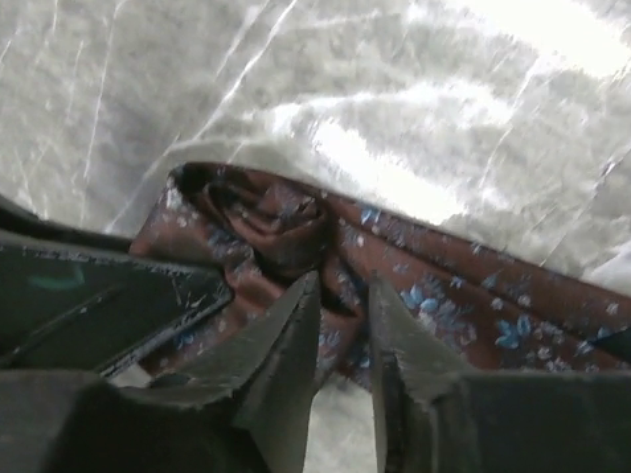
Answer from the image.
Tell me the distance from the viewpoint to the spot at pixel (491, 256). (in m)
0.171m
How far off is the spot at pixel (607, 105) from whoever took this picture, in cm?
14.6cm
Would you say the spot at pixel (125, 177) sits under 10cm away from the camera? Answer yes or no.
No
